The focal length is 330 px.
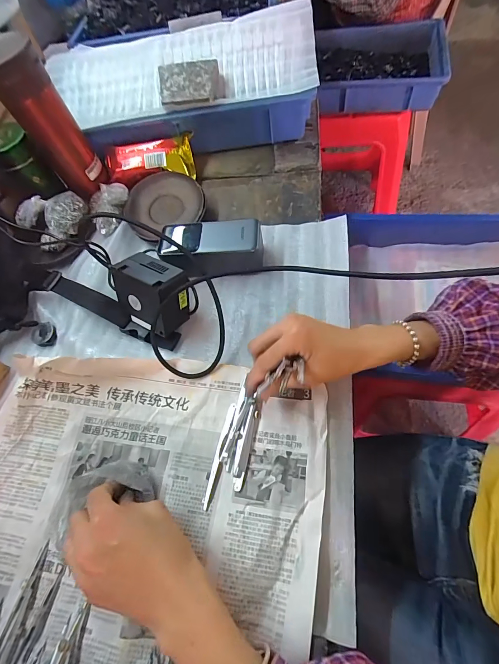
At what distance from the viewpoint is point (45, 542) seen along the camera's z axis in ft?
1.032

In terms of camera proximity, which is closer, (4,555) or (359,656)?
(359,656)

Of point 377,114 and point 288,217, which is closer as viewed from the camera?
point 288,217

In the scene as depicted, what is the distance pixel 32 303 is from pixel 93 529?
0.319 metres

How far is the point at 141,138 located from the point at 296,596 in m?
0.600

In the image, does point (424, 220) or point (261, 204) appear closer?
point (261, 204)

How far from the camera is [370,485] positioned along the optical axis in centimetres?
44.5

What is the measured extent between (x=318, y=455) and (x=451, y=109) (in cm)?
166.0

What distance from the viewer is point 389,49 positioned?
2.682ft

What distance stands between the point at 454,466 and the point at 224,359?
0.962 ft

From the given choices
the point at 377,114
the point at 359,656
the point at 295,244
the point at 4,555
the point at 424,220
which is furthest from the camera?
the point at 377,114

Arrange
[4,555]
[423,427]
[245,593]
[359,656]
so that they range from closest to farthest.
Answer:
[359,656] < [245,593] < [4,555] < [423,427]

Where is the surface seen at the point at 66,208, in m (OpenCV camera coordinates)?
(-0.260, -0.175, 0.466)

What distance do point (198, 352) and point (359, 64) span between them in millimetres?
879

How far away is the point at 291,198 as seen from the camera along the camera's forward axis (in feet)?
1.575

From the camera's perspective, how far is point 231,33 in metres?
0.476

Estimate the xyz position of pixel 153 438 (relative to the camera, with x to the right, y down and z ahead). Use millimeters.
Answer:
(-100, 111, 348)

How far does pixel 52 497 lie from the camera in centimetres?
33.1

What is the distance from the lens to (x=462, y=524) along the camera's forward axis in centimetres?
35.9

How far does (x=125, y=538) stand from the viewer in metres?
0.239

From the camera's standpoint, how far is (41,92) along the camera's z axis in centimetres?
40.1

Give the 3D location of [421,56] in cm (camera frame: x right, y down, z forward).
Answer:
(42.8, -69.1, 83.2)

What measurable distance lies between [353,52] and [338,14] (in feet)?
0.312
